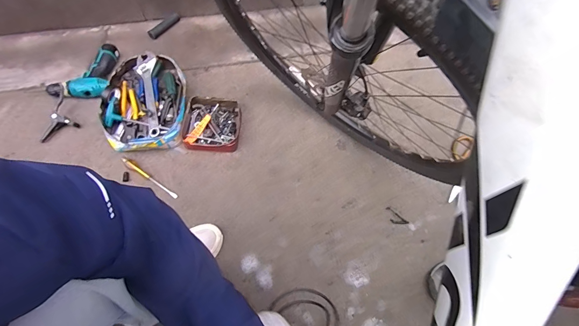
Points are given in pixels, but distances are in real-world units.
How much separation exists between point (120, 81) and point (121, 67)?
2.08 inches

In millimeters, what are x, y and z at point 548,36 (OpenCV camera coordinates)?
(92, -45, 108)

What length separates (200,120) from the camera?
924mm

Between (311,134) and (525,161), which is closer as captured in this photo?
(525,161)

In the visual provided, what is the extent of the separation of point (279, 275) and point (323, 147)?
389 millimetres

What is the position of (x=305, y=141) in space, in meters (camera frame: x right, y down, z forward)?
(0.048, -0.064, 0.927)

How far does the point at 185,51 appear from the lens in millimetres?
1068

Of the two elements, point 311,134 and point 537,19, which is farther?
point 311,134

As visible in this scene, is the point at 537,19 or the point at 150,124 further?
the point at 150,124

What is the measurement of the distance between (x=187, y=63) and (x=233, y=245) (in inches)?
24.86

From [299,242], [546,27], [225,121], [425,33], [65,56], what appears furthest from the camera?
[65,56]

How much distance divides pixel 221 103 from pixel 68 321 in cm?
73.9

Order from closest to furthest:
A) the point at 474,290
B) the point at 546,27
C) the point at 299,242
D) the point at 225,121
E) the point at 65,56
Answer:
the point at 546,27, the point at 474,290, the point at 299,242, the point at 225,121, the point at 65,56

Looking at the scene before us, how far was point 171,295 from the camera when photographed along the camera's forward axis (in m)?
0.398

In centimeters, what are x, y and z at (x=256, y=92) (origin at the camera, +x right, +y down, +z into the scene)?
(-10.7, -23.2, 100.5)

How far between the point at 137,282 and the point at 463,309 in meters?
0.371

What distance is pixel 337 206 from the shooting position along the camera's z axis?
2.779ft

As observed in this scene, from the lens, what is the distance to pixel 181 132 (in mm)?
891

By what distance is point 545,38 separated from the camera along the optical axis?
109 millimetres

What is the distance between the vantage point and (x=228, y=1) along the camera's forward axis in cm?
63.3

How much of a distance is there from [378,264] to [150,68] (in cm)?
85.9

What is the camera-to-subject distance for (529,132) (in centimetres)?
12.3

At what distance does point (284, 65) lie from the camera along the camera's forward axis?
0.859 metres
